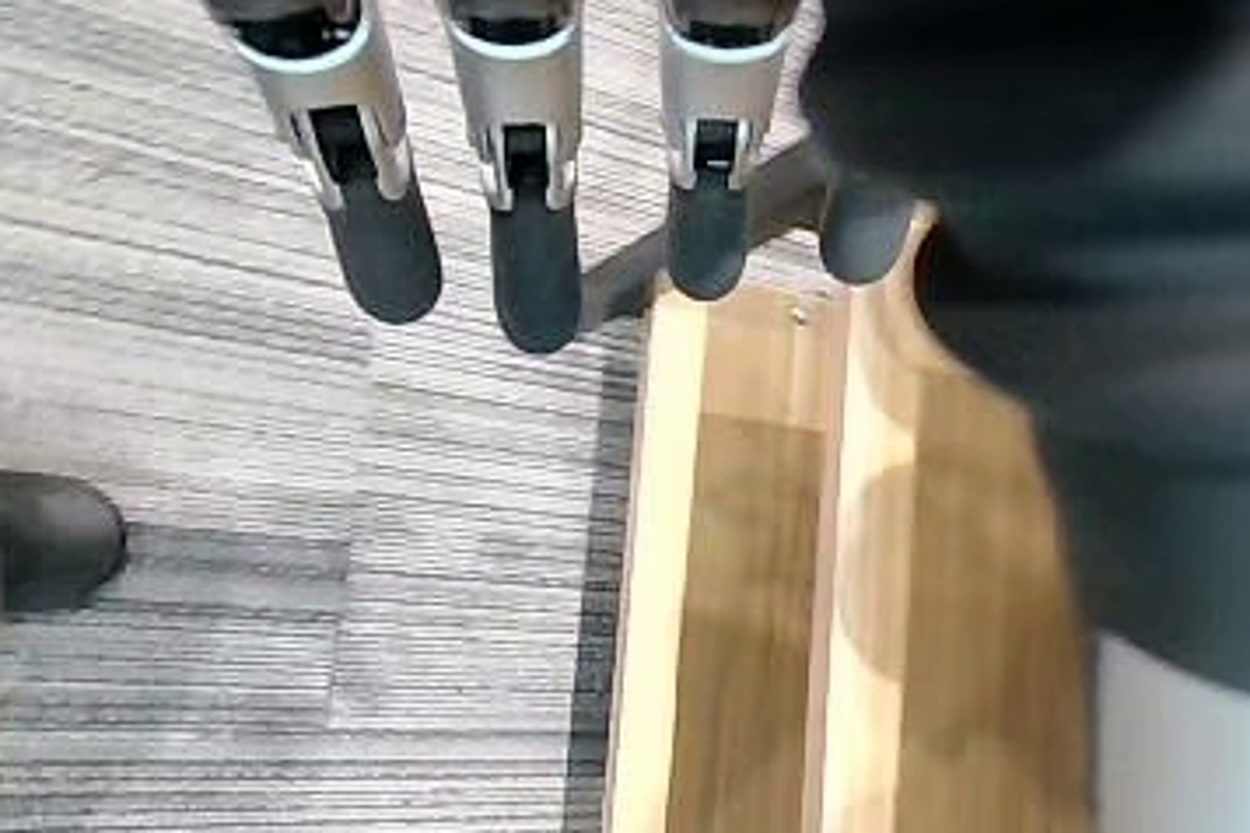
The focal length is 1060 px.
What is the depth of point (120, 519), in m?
0.513
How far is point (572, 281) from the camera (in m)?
0.160
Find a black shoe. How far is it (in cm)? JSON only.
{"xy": [61, 537], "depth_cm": 48.6}
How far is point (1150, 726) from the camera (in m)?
0.065
